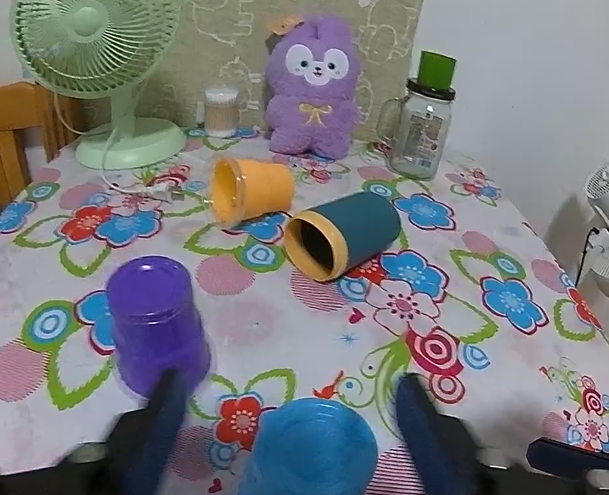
Is the flowered table at (511, 235) more in the foreground than the spot at pixel (51, 23)?
no
Tell me how far into the scene the spot at pixel (451, 494) sits, measured from the camera. Use inches.
2.6 in
Tell me which of the spot at pixel (13, 2) and the spot at pixel (471, 72) sits nearer to the lens.
the spot at pixel (13, 2)
Estimate the true distance between the spot at pixel (150, 117) and the flowered table at (511, 235). Use inches.
23.1 in
Please tell me the depth of the spot at pixel (49, 130) as seen from the camera. Use inches.
22.4 in
Which is the closer of the two, the spot at pixel (150, 117) or the spot at pixel (602, 429)?
the spot at pixel (602, 429)
